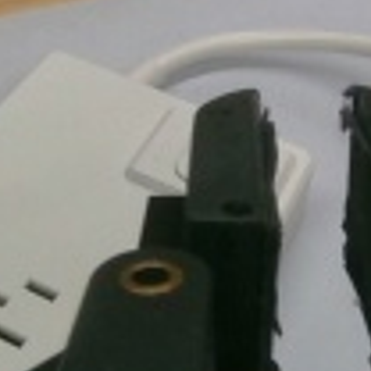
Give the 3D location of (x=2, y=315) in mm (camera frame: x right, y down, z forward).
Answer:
(-41, 29, 179)

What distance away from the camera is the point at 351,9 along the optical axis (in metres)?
0.29

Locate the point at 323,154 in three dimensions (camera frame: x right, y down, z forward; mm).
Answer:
(44, -10, 244)

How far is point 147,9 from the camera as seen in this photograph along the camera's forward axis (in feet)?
0.92

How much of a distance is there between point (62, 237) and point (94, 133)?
0.111 feet

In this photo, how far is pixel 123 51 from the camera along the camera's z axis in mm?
267

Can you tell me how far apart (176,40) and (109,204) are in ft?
0.31

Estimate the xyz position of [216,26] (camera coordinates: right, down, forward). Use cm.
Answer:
(1.1, -5.8, 27.8)

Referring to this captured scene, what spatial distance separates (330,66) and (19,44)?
10.8 cm

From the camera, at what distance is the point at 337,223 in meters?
0.23

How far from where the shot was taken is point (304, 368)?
7.91 inches

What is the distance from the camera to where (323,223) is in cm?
22.8

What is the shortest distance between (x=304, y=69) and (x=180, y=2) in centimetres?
5.5

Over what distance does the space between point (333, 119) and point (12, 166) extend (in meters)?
0.11

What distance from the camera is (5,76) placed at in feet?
0.84

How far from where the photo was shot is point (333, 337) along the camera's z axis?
0.21 metres

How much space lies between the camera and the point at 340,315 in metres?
0.21
